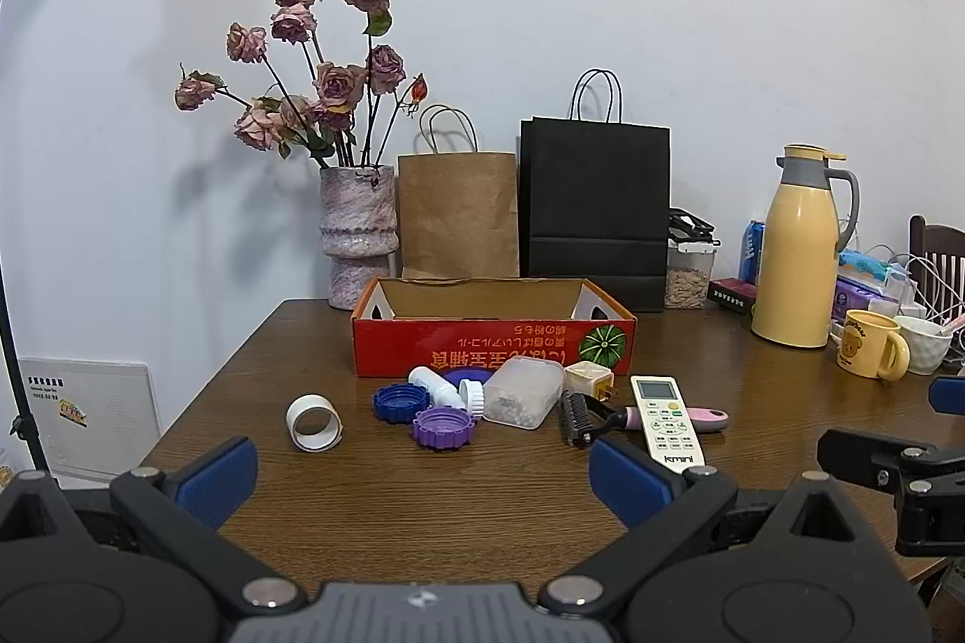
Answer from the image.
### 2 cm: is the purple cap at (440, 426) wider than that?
Yes.

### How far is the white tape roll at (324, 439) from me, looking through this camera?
Maybe 44.5 cm.

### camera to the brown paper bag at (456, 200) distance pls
Depth: 87.9 cm.

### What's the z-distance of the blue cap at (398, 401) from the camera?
I'd say 50.3 cm.

